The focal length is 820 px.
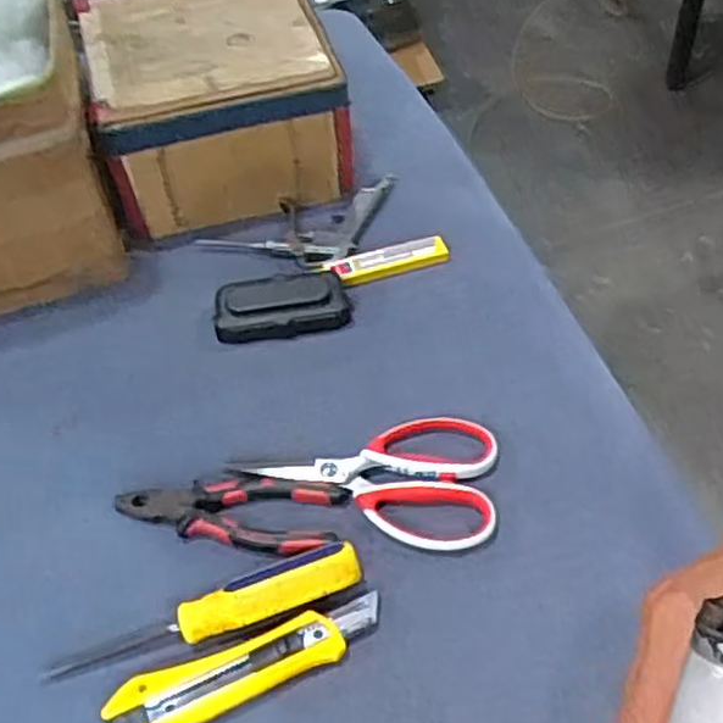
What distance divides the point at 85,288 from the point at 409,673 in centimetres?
41.7

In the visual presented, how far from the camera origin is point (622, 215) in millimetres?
1856

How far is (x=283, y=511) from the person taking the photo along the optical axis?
561 millimetres

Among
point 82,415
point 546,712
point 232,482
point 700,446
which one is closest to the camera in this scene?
point 546,712

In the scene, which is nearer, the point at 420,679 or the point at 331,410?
the point at 420,679

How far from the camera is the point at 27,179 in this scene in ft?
2.01

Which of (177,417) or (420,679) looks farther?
(177,417)

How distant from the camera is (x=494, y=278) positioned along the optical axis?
2.331 feet

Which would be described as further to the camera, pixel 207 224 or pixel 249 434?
pixel 207 224

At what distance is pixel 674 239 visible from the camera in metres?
1.77

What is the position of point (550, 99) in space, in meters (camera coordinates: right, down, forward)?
(0.581, -0.806, 2.491)

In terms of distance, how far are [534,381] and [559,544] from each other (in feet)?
0.43

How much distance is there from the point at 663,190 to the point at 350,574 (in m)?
1.66

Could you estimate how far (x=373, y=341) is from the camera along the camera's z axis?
65.1 centimetres

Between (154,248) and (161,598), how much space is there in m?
0.32

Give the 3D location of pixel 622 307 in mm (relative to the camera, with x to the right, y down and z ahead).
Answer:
(533, -110, 1663)

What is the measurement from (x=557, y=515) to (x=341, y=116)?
385 mm

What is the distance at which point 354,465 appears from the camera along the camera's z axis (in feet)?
1.90

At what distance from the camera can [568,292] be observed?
170.8cm

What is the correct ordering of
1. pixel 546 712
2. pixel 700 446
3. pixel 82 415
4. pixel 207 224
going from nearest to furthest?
pixel 546 712 < pixel 82 415 < pixel 207 224 < pixel 700 446

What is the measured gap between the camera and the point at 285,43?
0.73 metres

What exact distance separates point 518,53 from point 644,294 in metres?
0.95

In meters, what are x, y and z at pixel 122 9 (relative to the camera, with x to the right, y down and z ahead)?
(-0.223, -0.329, 0.766)
